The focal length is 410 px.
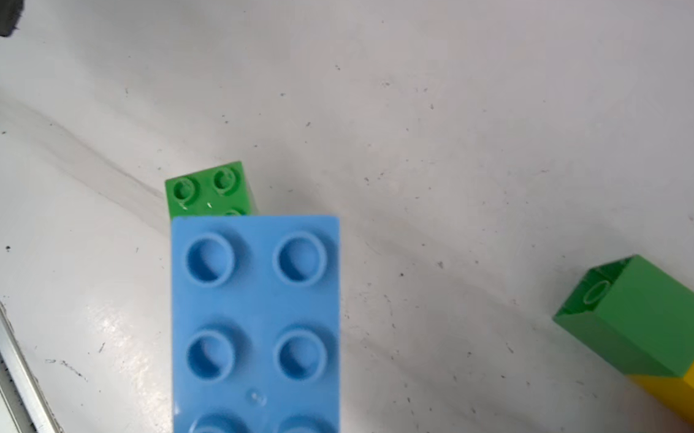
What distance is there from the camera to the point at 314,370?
2.85 inches

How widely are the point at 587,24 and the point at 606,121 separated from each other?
5.6cm

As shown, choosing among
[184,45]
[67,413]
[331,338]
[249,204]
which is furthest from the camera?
[184,45]

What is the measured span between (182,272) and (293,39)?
221mm

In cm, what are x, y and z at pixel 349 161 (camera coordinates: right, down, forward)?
(-0.1, -2.8, 24.6)

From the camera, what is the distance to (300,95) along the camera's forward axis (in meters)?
0.255

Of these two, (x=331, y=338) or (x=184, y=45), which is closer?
(x=331, y=338)

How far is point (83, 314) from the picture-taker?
0.205 meters

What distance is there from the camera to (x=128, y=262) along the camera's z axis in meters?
0.216

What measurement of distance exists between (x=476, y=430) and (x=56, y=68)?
318 millimetres

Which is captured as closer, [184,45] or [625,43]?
[184,45]

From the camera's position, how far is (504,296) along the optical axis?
0.232m

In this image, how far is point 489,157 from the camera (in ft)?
0.832

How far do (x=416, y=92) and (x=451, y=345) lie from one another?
13.4 centimetres

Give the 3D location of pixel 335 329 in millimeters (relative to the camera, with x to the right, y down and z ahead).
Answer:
(-3, 20, 76)

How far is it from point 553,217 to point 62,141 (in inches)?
11.28

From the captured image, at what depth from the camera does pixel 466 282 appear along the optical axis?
232 millimetres

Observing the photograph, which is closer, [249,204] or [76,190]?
[249,204]

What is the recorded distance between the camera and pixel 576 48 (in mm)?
277

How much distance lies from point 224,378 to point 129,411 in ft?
0.560

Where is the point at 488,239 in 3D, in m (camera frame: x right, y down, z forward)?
(0.072, 0.013, 0.240)

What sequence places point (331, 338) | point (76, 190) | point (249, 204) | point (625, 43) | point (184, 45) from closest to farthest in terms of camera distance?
point (331, 338) → point (249, 204) → point (76, 190) → point (184, 45) → point (625, 43)

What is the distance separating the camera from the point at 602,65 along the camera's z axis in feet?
0.902
